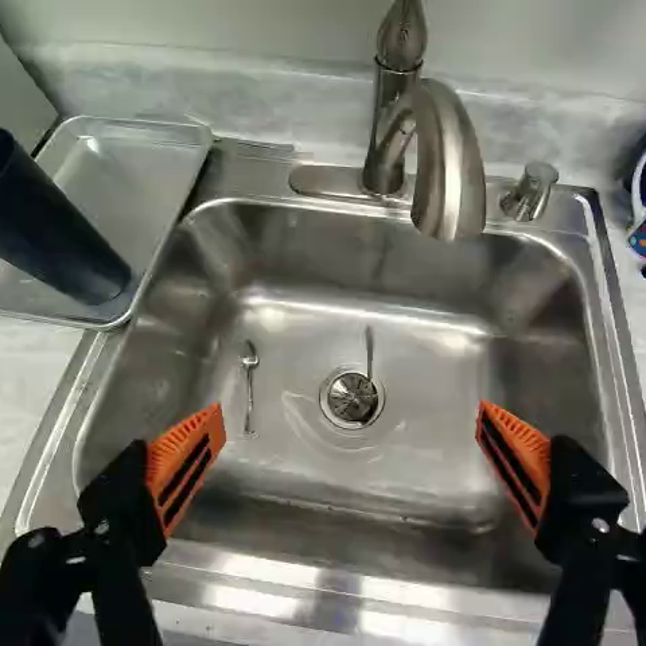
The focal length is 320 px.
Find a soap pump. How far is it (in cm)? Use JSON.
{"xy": [529, 193], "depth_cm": 41.0}
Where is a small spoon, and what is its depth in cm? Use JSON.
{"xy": [249, 382], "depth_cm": 56.3}
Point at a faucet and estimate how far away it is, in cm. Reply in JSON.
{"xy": [444, 160], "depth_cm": 20.7}
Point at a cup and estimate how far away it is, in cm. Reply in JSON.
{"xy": [32, 221], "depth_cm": 26.8}
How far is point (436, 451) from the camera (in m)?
0.531
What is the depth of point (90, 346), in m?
0.364
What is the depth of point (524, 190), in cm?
41.6
